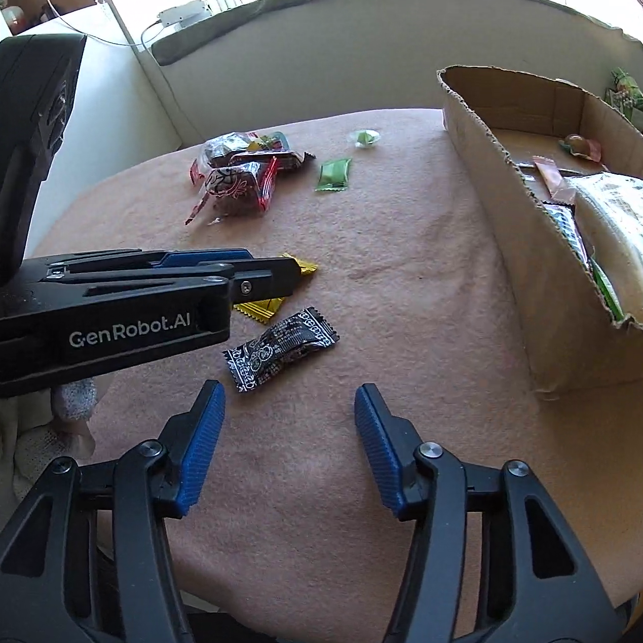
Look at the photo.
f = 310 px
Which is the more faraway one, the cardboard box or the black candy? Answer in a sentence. Between the cardboard box and the black candy, the object deeper in the scene is the black candy.
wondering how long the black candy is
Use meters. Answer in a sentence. At full length, the black candy measures close to 0.05 m.
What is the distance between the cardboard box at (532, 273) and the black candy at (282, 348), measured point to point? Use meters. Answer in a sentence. In the real scene, the cardboard box and the black candy are separated by 0.11 m, point to point.
